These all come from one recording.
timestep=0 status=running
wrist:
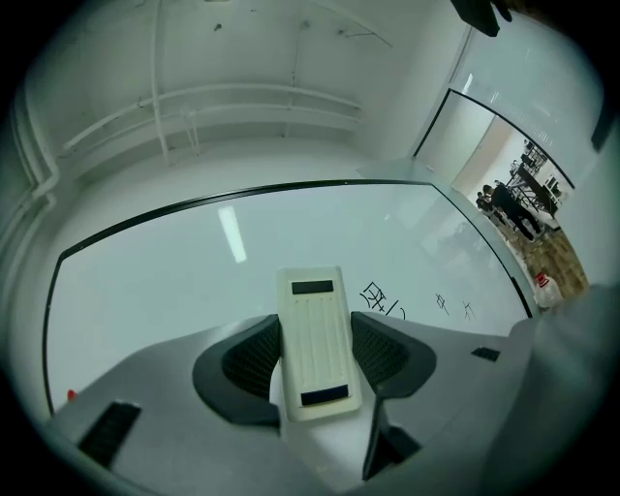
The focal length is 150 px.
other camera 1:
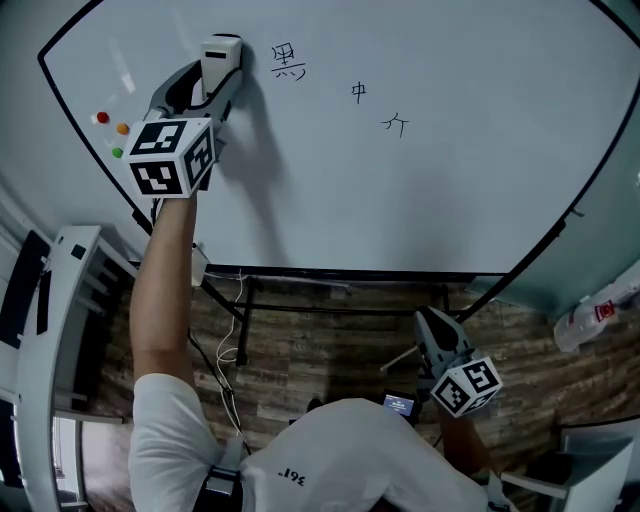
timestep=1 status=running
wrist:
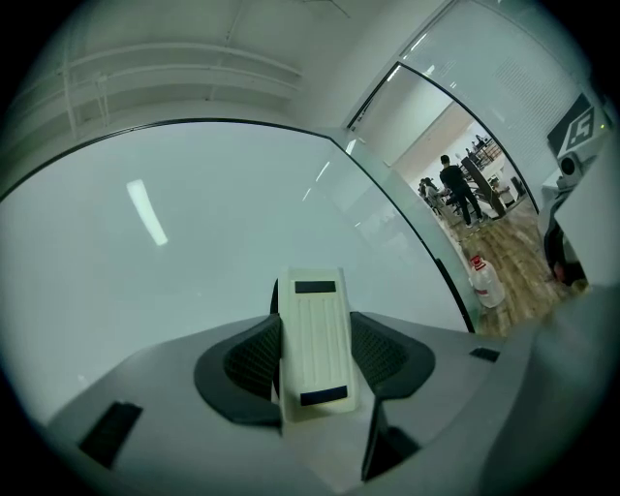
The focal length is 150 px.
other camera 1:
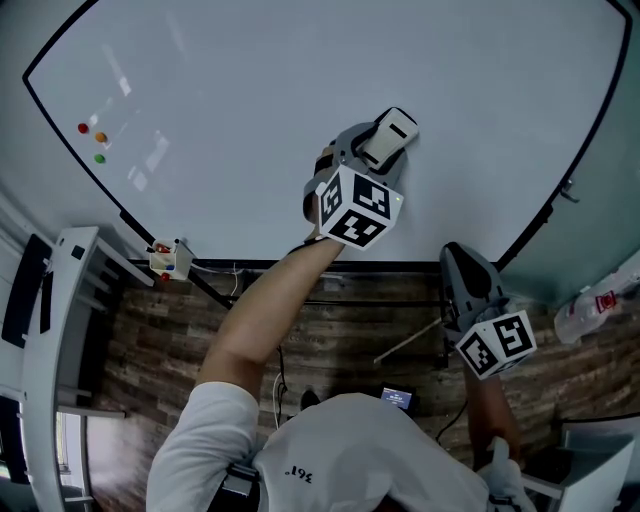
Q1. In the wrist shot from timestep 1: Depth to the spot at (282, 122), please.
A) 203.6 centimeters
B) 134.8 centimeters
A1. B

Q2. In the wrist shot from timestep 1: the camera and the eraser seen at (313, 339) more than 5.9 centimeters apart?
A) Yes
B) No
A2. A

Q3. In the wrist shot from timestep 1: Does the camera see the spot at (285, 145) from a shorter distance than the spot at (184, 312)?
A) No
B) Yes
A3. A

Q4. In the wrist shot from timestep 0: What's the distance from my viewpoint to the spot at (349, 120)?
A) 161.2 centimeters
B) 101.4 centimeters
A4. A

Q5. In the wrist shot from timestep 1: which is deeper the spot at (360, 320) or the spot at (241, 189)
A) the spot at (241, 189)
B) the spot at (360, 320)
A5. A

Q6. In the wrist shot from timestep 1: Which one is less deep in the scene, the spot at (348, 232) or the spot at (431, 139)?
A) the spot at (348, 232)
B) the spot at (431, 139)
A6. A

